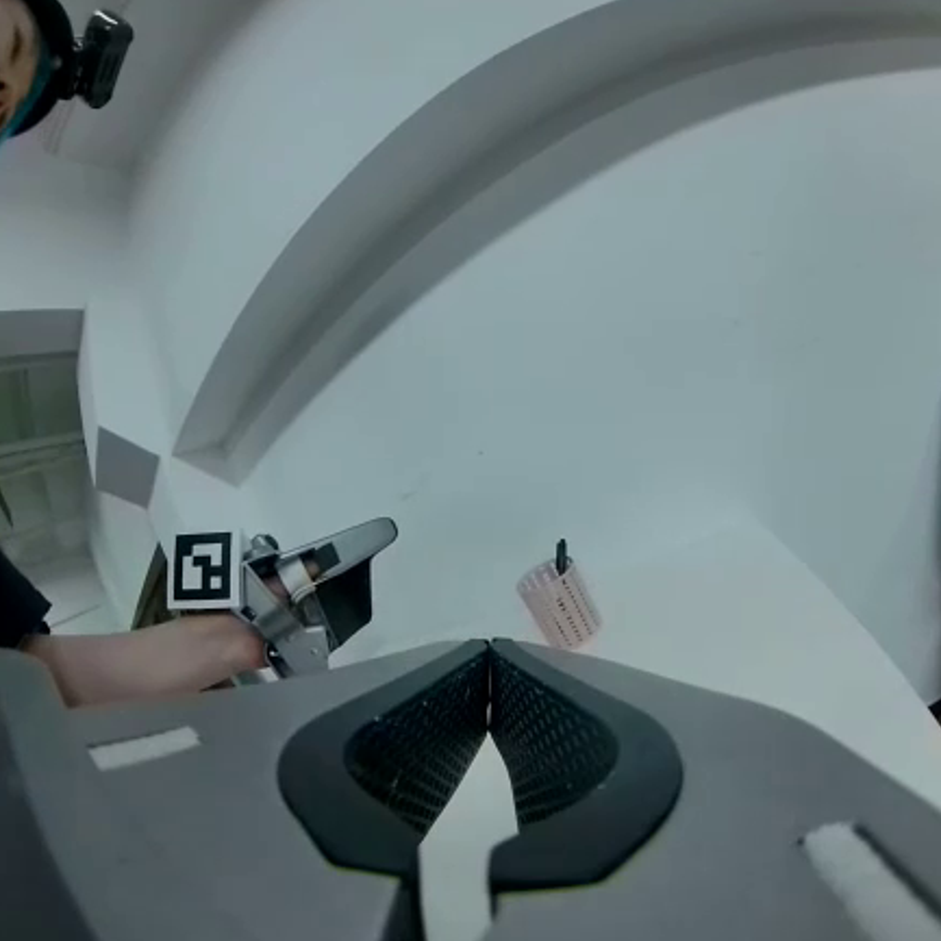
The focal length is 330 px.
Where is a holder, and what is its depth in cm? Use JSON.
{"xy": [557, 609], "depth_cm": 39.7}
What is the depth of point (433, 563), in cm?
63.4
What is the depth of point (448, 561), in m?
0.620
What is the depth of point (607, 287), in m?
0.417
